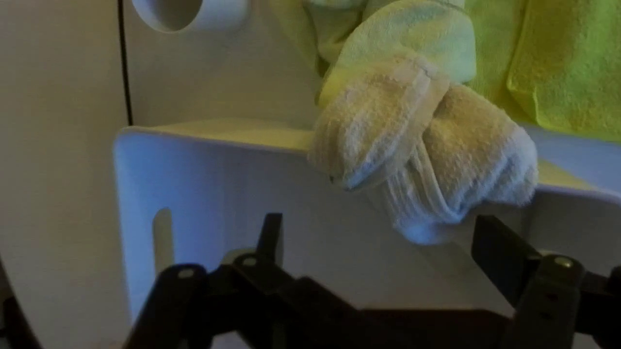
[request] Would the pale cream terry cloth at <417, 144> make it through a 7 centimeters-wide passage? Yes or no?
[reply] No.
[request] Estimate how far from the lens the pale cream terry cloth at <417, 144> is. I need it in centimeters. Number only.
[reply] 22.6
